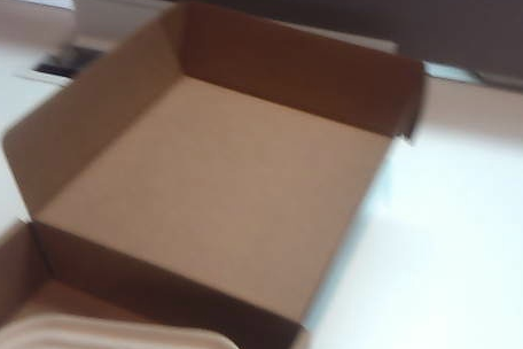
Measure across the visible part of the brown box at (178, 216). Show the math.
True size: about 20.4 cm
Edge pixels: (3, 141), (323, 278)
Size in the image = sqrt((323 - 3)^2 + (278 - 141)^2) = 348 px
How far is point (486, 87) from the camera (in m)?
0.604
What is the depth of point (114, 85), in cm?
36.9
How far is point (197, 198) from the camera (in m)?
0.356
